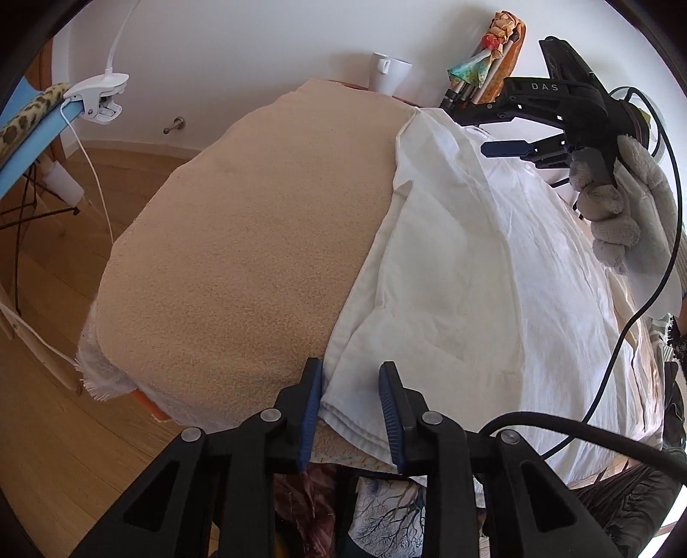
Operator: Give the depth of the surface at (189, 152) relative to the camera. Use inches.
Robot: 26.5
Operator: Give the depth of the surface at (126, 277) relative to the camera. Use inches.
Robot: 4.4
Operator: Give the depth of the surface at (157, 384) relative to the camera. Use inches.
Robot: 4.0
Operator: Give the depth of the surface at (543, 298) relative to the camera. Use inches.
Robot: 7.5
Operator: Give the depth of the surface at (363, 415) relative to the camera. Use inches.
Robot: 4.5
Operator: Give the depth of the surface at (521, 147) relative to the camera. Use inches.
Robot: 7.6
